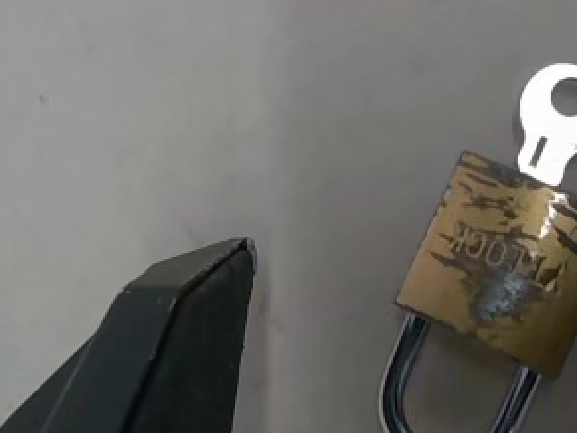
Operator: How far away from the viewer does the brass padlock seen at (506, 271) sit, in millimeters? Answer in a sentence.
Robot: In this image, the depth of the brass padlock seen at (506, 271) is roughly 92 mm.
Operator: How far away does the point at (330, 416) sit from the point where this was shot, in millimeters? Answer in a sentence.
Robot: Looking through the camera, the point at (330, 416) is about 101 mm away.
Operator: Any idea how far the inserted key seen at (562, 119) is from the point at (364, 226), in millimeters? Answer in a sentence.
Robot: In the real scene, the inserted key seen at (562, 119) and the point at (364, 226) are separated by 30 mm, point to point.
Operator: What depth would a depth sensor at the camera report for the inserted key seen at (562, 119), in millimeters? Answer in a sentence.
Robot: Looking through the camera, the inserted key seen at (562, 119) is about 98 mm away.
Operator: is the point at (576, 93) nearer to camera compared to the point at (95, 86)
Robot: yes
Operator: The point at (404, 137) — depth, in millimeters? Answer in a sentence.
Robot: The camera is separated from the point at (404, 137) by 104 mm.
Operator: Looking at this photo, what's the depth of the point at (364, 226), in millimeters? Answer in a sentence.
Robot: The point at (364, 226) has a depth from the camera of 104 mm.
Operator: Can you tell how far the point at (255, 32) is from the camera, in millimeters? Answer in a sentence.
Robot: In camera coordinates, the point at (255, 32) has a depth of 113 mm.
